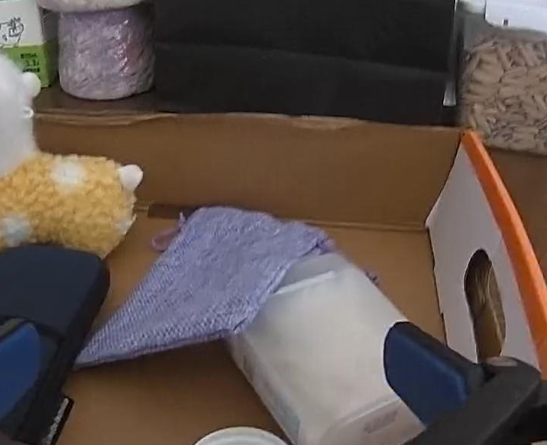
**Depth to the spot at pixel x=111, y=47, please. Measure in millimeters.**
About 510mm.

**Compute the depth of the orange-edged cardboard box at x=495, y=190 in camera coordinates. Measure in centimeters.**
Roughly 25.5cm.

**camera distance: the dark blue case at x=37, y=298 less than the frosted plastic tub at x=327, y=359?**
no

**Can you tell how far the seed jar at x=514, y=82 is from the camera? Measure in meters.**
It's about 0.423m away.

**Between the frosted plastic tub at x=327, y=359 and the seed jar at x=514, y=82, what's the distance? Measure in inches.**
Looks like 12.7in.

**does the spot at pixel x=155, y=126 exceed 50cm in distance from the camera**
no

